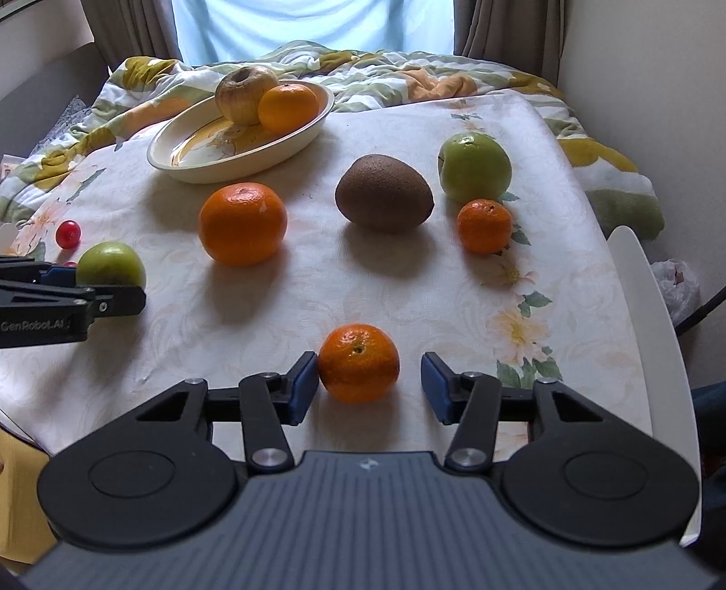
(1) Depth estimate for pixel (389,212), please.
(A) 87 mm (B) 134 mm (C) 205 mm
Solution: (C) 205 mm
(2) need distance pixel (484,64) to pixel (231,311)
(A) 567 mm (B) 2524 mm (C) 1196 mm
Solution: (C) 1196 mm
(3) How much distance separates the camera from pixel (473,235)?
(A) 388 mm (B) 756 mm (C) 1476 mm (D) 199 mm
Solution: (D) 199 mm
(4) what depth is pixel (484,64) at
(A) 676 mm (B) 957 mm
Solution: (B) 957 mm
(5) What distance separates pixel (262,322) from the camera?
(A) 185 mm (B) 339 mm (C) 101 mm
Solution: (A) 185 mm
(6) Report the depth value at pixel (231,311).
(A) 400 mm (B) 190 mm
Solution: (B) 190 mm
(7) Estimate the camera's range to pixel (182,156).
(A) 63 mm (B) 304 mm (C) 29 mm (D) 138 mm
Solution: (B) 304 mm
